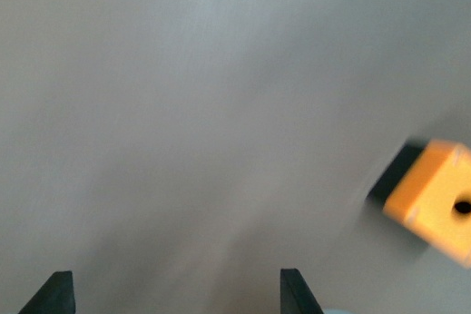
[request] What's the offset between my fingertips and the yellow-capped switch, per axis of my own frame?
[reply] Right by 8.1 inches; up by 0.5 inches; forward by 4.9 inches.
